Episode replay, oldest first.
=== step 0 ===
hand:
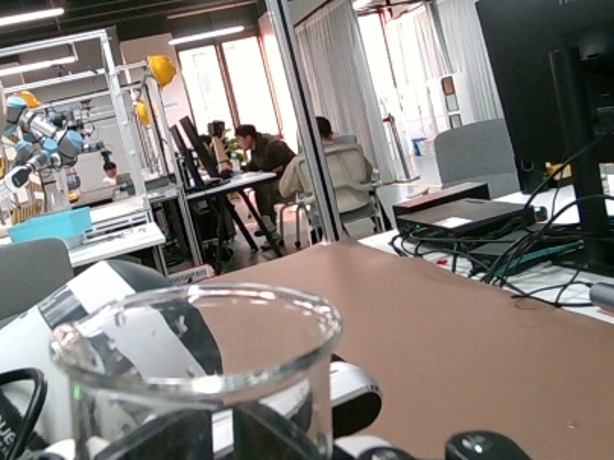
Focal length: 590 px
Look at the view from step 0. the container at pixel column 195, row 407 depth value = 9.3 centimeters
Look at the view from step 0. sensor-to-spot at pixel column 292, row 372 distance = 9.9 centimeters
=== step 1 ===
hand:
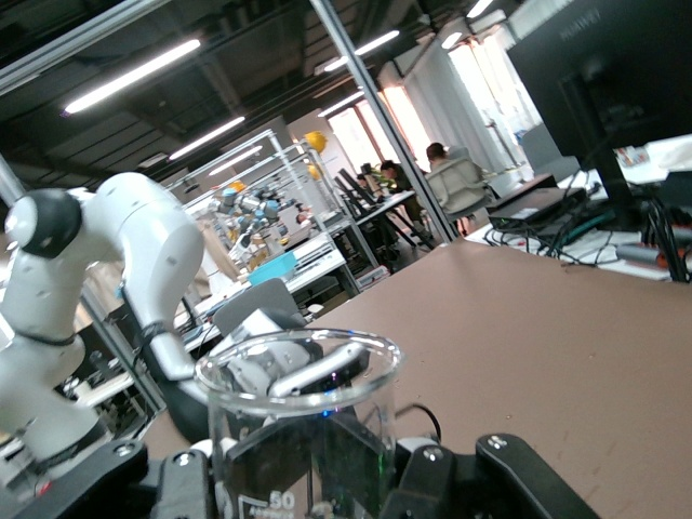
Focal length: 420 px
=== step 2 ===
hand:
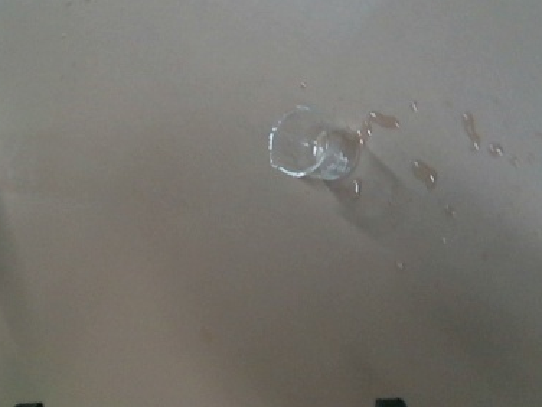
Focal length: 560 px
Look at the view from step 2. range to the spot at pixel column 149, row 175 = 56.6 centimeters
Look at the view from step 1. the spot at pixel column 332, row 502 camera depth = 9.9 centimeters
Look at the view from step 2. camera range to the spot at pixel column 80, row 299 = 61.1 centimeters
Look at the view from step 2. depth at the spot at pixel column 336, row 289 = 44.8 centimeters
